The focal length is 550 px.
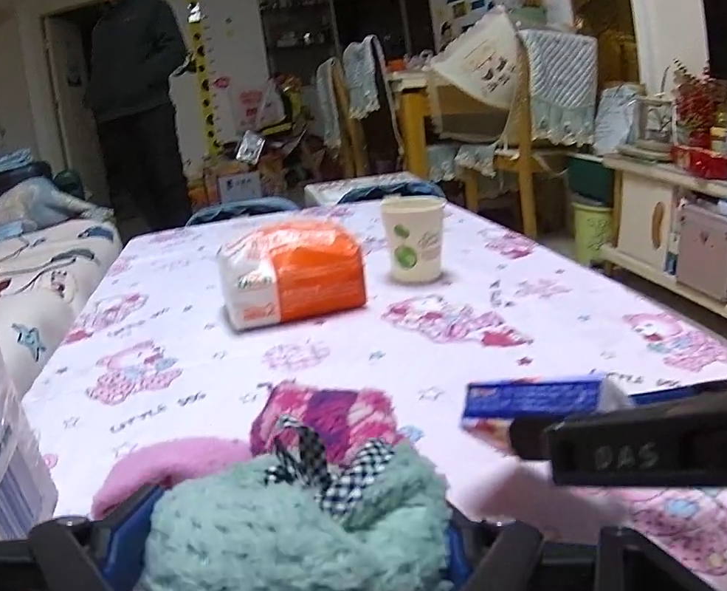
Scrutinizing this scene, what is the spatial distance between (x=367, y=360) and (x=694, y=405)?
0.963ft

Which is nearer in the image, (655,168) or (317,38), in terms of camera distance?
(655,168)

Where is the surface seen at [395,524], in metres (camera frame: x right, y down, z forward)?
(0.008, 0.050, 0.116)

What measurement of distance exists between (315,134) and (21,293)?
11.203 ft

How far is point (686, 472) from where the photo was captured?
0.363ft

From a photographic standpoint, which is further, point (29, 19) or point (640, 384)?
point (29, 19)

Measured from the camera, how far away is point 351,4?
4.43 meters

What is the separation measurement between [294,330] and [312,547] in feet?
1.18

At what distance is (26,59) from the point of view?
316.4cm

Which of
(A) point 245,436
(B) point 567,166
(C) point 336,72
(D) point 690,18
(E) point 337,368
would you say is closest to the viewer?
(A) point 245,436

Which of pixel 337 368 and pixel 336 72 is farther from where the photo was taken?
pixel 336 72

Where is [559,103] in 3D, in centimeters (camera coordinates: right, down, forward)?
(69.8, -68.3, 178.7)

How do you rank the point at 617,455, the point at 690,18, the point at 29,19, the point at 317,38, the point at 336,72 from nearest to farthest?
the point at 617,455 → the point at 690,18 → the point at 336,72 → the point at 29,19 → the point at 317,38

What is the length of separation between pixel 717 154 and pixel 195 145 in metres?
3.45

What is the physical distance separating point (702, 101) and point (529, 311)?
1.48 m

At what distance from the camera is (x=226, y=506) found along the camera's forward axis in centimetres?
11.1

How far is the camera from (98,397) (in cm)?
37.0

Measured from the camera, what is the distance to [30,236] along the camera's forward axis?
150.3cm

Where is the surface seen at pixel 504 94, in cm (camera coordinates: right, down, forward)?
(51.1, -71.8, 183.5)

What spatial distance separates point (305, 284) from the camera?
0.47 m

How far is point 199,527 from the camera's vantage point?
10.6 cm

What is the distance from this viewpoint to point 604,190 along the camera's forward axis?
5.764 feet

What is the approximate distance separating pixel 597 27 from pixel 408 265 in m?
1.96
